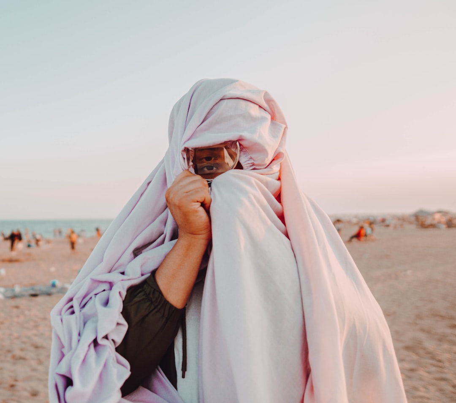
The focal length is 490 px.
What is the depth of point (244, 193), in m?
0.883
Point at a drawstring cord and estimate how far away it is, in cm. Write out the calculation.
Location: (184, 344)
Opposite edges: (184, 306), (184, 377)
Size in the image = 377 - 306 = 71 px
True size ≈ 13.1 cm
Depth = focal length * true size / size in the image = 490 * 13.1 / 71 = 90.4 cm
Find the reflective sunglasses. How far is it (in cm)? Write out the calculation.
Location: (213, 159)
Opposite edges: (188, 165), (239, 152)
Size in the image = sqrt((239 - 188)^2 + (165 - 152)^2) = 53 px
True size ≈ 10.4 cm
Depth = focal length * true size / size in the image = 490 * 10.4 / 53 = 96.2 cm
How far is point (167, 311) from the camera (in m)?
0.885
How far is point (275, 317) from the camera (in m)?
0.874
